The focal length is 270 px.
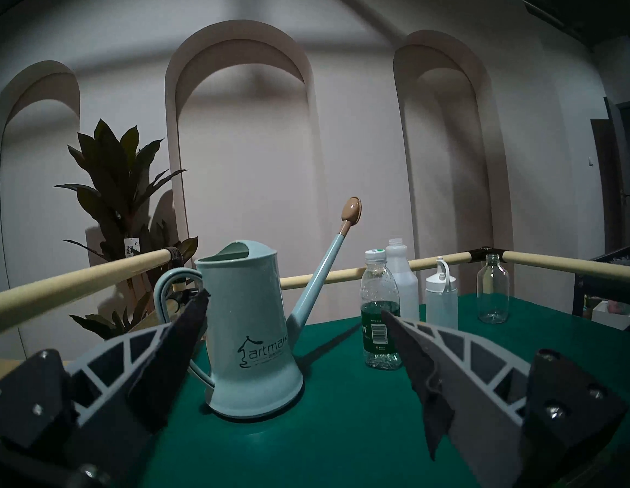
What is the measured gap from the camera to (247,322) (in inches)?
12.40

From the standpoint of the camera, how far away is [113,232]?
1.041 meters

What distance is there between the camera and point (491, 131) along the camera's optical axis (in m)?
1.817

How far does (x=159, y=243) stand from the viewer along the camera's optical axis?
48.18 inches

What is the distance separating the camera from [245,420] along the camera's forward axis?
0.311m

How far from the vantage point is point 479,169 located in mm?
1912

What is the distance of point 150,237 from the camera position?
47.50 inches

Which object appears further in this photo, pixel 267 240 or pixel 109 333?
pixel 267 240

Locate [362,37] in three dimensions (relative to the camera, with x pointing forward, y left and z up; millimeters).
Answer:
(1479, -300, 1255)

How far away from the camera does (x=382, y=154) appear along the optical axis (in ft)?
5.003

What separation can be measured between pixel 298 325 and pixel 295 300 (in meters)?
1.200

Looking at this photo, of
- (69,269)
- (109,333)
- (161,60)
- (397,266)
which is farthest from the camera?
(69,269)

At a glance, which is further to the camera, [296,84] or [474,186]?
[474,186]

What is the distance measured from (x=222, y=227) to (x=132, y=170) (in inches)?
23.17

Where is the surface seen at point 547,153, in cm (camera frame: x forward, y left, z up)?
(183.0, -184.6, 71.4)

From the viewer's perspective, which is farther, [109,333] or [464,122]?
[464,122]

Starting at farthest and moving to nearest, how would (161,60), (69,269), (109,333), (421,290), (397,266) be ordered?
(421,290) > (69,269) > (161,60) > (109,333) > (397,266)

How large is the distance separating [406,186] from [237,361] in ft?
4.873

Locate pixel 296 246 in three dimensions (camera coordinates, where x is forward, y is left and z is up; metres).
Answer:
(1.627, 0.113, -0.012)

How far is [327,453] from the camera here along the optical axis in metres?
0.252

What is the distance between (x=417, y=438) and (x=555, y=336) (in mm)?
350

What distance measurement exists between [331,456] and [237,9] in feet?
6.404

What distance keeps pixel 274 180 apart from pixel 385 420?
146.0 centimetres
